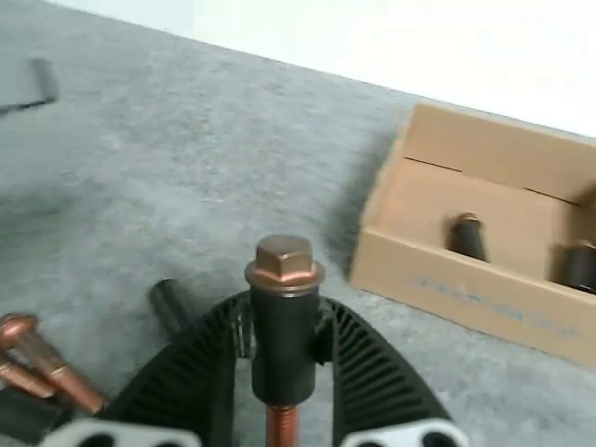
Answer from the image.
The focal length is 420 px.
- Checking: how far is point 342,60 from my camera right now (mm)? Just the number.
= 449
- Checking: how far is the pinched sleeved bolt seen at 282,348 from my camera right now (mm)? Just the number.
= 109
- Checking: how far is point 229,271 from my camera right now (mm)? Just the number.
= 256
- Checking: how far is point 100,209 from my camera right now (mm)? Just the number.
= 287
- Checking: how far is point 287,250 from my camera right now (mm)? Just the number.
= 106
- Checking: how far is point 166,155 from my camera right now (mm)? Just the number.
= 337
